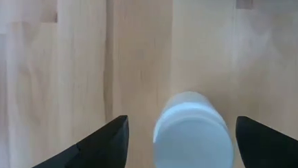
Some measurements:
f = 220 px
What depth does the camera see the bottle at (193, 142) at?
Around 3.7 inches
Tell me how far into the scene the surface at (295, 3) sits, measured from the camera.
Around 5.8 inches
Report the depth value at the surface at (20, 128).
Around 7.4 inches
